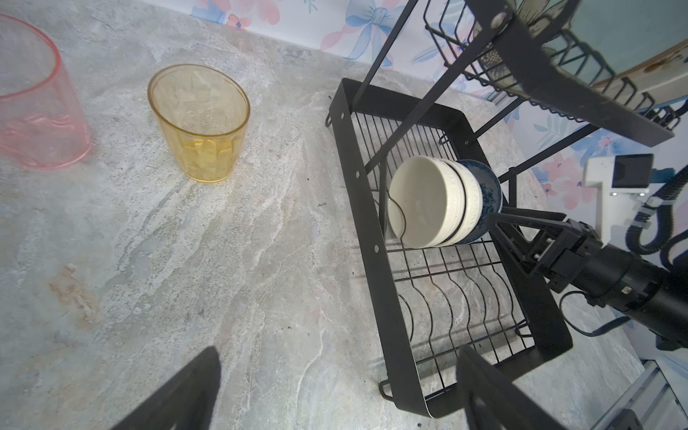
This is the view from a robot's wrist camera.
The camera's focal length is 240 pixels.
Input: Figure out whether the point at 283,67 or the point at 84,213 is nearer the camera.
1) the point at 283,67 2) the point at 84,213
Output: 2
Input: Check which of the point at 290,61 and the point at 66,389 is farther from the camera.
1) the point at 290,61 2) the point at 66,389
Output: 1
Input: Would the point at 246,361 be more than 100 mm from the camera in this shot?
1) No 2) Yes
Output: 2
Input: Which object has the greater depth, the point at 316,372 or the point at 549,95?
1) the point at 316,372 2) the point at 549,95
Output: 1
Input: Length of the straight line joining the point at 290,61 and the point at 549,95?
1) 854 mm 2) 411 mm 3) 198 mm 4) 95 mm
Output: 2
